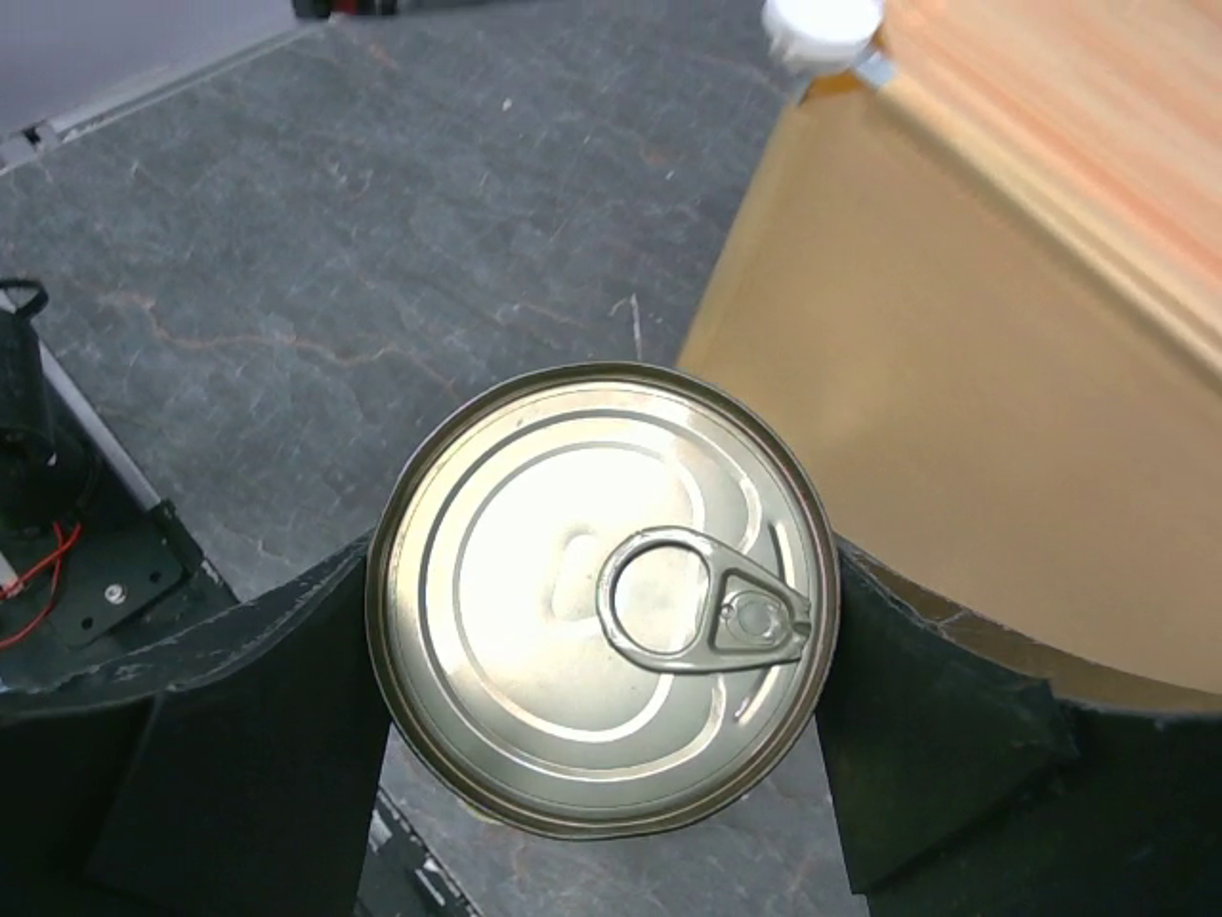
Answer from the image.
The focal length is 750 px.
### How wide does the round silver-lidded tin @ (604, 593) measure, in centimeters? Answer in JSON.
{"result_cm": 7.2}

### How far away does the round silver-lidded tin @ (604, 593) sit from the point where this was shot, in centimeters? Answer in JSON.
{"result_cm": 11.4}

